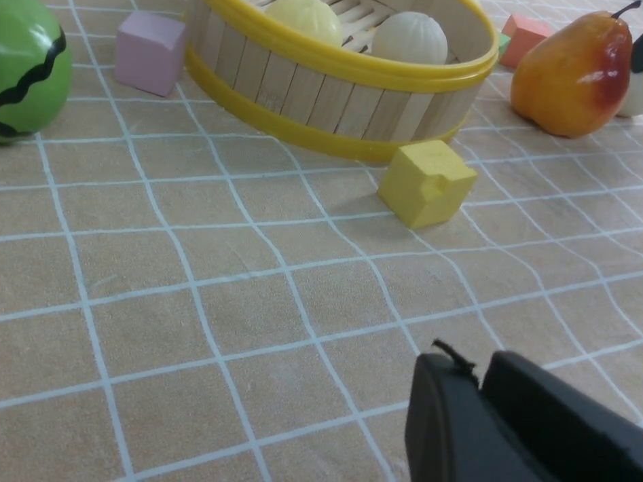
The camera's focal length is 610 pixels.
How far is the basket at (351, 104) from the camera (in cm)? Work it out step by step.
Real size ≈ 18.3 cm
Edge pixels: (192, 77), (485, 77)
Size in the image = 485 - 192 = 293 px
Distance from the camera = focal length × real size / size in the image = 610 × 18.3 / 293 = 38.1 cm
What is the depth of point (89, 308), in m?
0.252
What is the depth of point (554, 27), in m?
0.670
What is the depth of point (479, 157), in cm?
42.3
